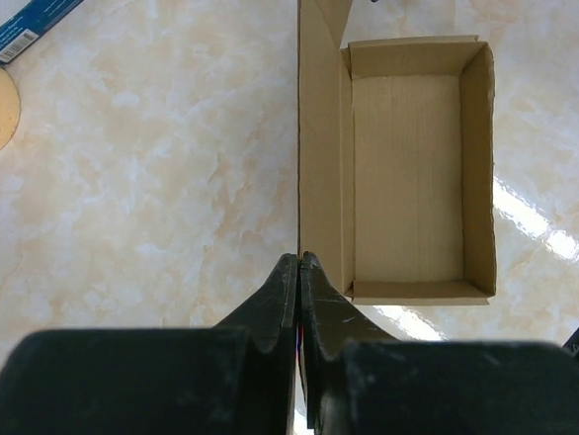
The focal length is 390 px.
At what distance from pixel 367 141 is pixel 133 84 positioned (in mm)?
212

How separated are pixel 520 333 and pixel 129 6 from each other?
0.44 meters

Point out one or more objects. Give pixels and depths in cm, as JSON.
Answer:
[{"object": "open box", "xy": [411, 175], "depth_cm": 31.1}]

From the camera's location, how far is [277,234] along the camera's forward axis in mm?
324

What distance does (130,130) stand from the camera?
0.34m

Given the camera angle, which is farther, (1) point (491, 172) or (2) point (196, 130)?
(2) point (196, 130)

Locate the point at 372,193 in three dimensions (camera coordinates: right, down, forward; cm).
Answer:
(6.8, -2.0, 31.5)

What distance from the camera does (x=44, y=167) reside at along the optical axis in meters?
0.35

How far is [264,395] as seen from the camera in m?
0.05

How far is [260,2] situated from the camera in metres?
0.34

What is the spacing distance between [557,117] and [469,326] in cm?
18.3

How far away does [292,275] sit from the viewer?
0.390 ft

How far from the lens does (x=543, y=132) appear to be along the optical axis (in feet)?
1.00

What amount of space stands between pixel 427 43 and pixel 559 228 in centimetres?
17.9

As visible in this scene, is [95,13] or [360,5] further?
[95,13]

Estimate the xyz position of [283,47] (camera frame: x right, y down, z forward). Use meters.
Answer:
(-0.006, -0.146, 0.331)

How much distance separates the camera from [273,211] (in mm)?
325

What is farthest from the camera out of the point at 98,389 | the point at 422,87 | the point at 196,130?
the point at 196,130
